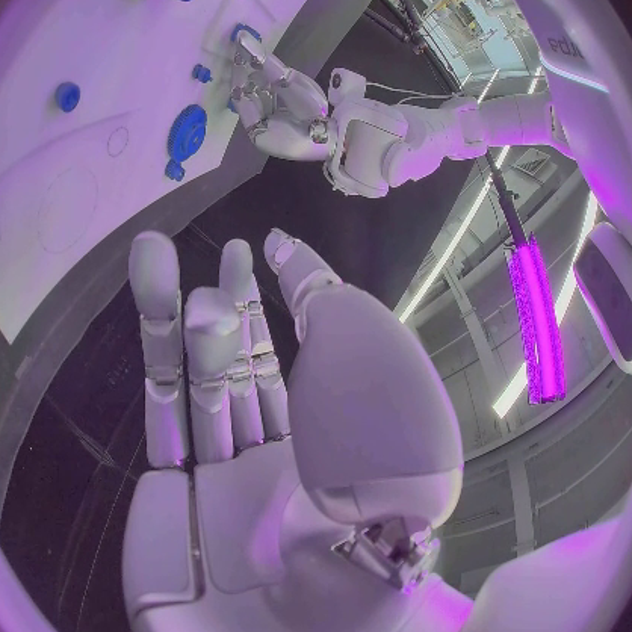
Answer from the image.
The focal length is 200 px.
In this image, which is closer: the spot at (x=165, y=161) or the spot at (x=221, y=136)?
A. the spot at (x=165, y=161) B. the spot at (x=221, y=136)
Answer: A
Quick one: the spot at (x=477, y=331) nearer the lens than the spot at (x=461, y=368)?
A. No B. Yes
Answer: B
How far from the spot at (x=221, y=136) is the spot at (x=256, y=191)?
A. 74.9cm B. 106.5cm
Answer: A
